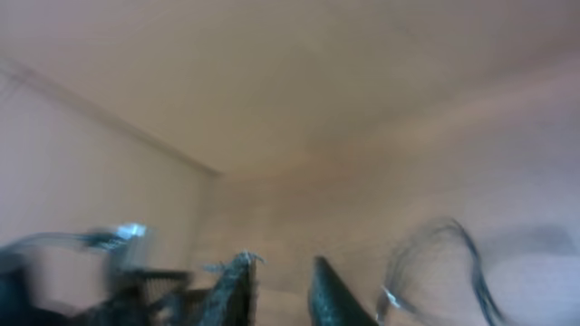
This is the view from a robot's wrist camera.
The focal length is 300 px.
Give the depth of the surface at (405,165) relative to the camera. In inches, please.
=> about 23.0 inches
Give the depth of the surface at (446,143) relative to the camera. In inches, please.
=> about 21.3 inches
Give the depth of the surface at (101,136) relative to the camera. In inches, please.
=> about 36.8 inches
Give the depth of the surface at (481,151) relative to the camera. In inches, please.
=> about 19.3 inches
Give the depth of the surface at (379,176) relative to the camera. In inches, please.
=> about 24.4 inches
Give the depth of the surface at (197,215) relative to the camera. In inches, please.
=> about 43.3 inches
